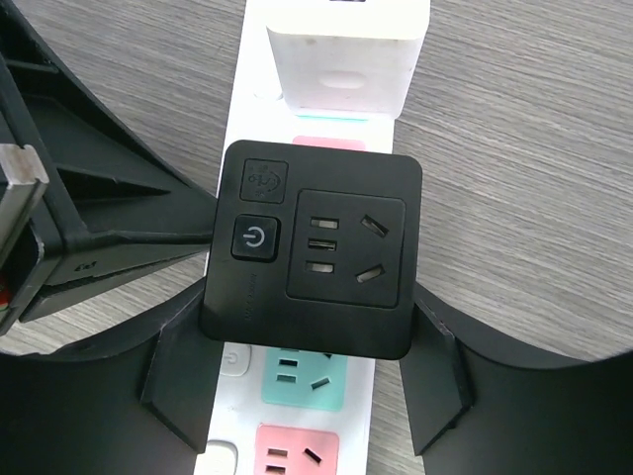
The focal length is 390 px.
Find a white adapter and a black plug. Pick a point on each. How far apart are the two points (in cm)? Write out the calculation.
White adapter: at (346, 54), depth ≈ 13.2 cm
Black plug: at (313, 259), depth ≈ 10.5 cm
Offset in the image plane ≈ 6.9 cm
Depth offset = 13.2 - 10.5 = 2.7 cm
Total distance = √(offset in the image plane² + depth offset²) = √(6.9² + 2.7²) = 7.4 cm
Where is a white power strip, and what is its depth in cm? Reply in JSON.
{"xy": [260, 116], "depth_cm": 18.0}
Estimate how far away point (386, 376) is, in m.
0.180
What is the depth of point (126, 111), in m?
0.216
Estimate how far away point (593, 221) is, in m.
0.195
